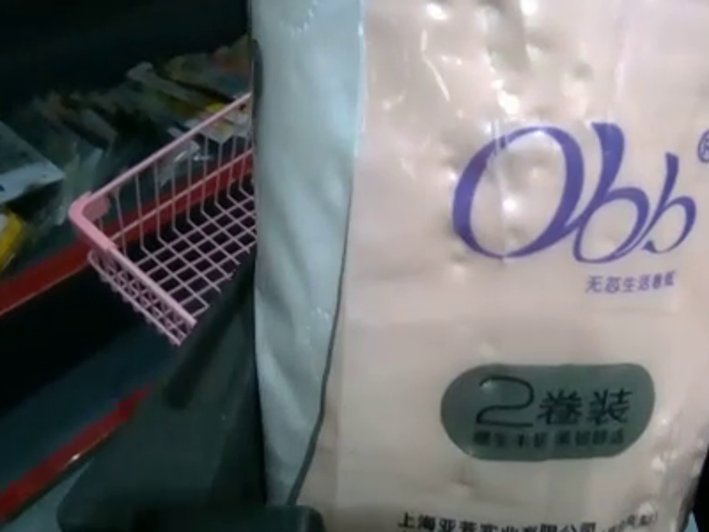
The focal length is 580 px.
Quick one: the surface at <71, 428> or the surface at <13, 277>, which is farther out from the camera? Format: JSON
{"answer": "surface at <71, 428>"}
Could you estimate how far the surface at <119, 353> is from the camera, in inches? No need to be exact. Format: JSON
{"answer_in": 48}
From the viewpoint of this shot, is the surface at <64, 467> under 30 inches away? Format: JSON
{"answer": false}
